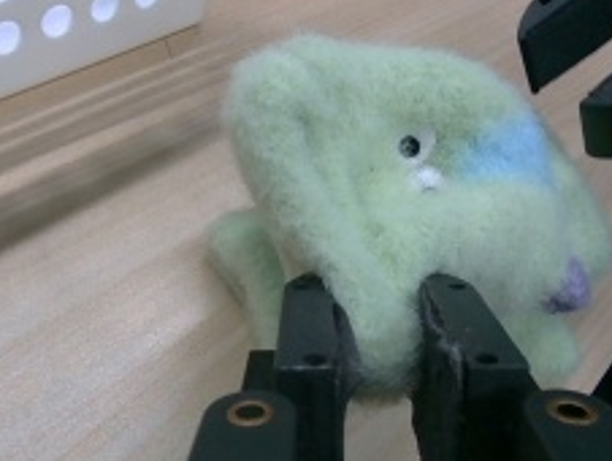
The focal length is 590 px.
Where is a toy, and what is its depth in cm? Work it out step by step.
Location: (404, 183)
Edge pixels: (394, 393), (432, 51)
Span in the image = sqrt((432 - 394)^2 + (393 - 51)^2) = 344 px
True span: about 6.0 cm
Distance = focal length * true span / span in the image = 590 * 6.0 / 344 = 10.3 cm
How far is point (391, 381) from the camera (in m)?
0.090
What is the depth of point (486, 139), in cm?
10.8
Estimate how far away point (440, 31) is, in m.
0.253
